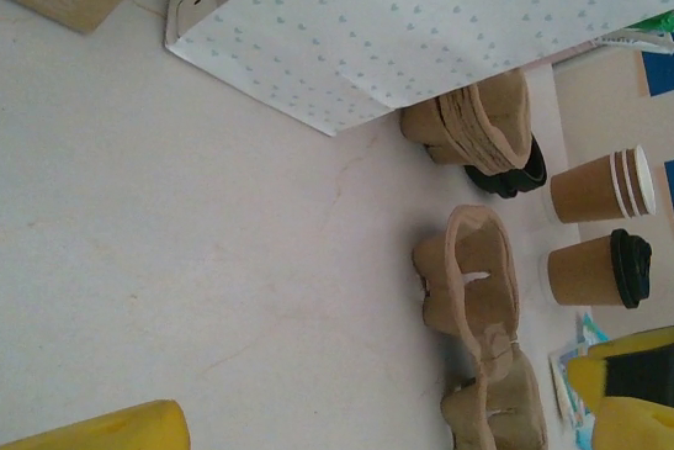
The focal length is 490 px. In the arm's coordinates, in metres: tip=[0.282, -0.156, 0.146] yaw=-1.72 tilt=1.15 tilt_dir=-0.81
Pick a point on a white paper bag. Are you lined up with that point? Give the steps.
White paper bag: at (344, 37)
Where the gripper would land if lowered straight down: (85, 425)
Error right in the picture ≈ 0.045 m
Error up in the picture ≈ 0.159 m
Picture right, in the arm's axes = (cos(yaw), sin(yaw)) = (cos(-1.72), sin(-1.72)) = (-0.149, -0.989)
Picture up, in the arm's axes = (-sin(yaw), cos(yaw)) = (0.989, -0.149)
Move = error right × picture right + error up × picture up = 0.045 × (-0.149, -0.989) + 0.159 × (0.989, -0.149) = (0.151, -0.068) m
Target = tip + move = (0.282, -0.156) + (0.151, -0.068) = (0.433, -0.224) m
Distance to move = √(0.151² + (-0.068)²) = 0.166 m
Lined up (within 0.02 m)? 0.166 ≥ 0.02, so no
